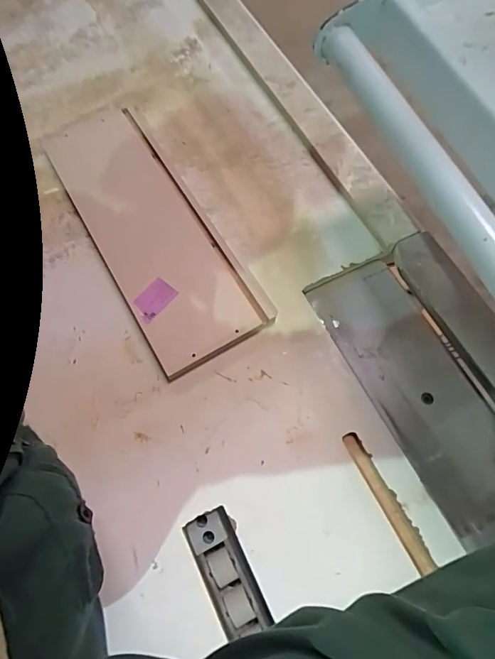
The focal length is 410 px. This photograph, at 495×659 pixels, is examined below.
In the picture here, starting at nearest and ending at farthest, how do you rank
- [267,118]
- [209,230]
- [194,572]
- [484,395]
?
[194,572], [484,395], [209,230], [267,118]

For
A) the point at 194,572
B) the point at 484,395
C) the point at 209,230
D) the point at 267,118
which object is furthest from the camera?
the point at 267,118

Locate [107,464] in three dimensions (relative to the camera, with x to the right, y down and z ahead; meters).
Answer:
(-0.167, 0.162, 0.492)

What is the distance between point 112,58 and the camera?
731 mm

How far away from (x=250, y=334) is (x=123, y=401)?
0.183m

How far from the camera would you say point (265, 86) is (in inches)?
27.71

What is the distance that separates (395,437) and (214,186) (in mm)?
448

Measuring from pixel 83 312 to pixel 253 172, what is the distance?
0.339 meters

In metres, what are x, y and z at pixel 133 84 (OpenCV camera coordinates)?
(-0.202, -0.435, 0.730)

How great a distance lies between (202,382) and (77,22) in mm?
744

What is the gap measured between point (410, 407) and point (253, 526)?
0.241 meters

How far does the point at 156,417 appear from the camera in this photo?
1.696 ft

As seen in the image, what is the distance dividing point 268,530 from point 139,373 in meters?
0.247

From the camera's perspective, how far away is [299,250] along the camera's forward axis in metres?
0.599

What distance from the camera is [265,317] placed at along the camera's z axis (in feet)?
1.797

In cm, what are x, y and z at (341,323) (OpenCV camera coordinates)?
(12.6, -0.8, 55.7)

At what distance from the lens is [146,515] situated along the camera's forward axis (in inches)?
18.68

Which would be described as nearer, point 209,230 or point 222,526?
point 222,526

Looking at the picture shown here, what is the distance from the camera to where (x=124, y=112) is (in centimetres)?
67.8

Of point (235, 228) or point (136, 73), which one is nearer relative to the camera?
point (235, 228)

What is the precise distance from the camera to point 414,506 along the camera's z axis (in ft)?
1.557

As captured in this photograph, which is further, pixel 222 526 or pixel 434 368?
pixel 434 368

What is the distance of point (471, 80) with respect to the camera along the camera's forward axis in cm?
35.4
